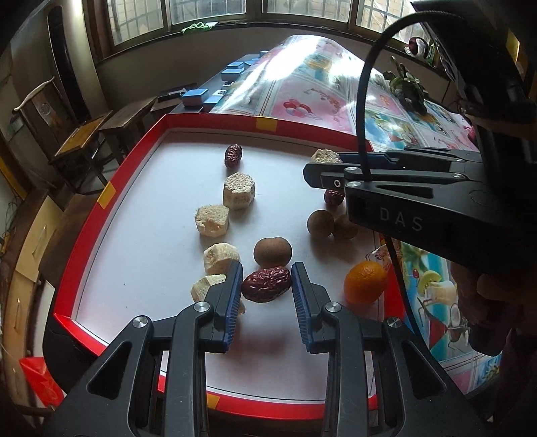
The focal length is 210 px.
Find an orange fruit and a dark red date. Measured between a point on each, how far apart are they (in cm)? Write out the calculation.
Orange fruit: pixel (364, 282), depth ≈ 12.1 cm
Dark red date: pixel (263, 285), depth ≈ 11.3 cm
Difference across the image ≈ 6.6 cm
Depth difference = 12.1 − 11.3 = 0.8 cm
Distance = √(difference across the image² + depth difference²) = √(6.6² + 0.8²) = 6.6 cm
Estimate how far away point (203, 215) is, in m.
0.153
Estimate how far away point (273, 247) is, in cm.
13.7
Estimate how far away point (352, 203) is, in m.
0.083
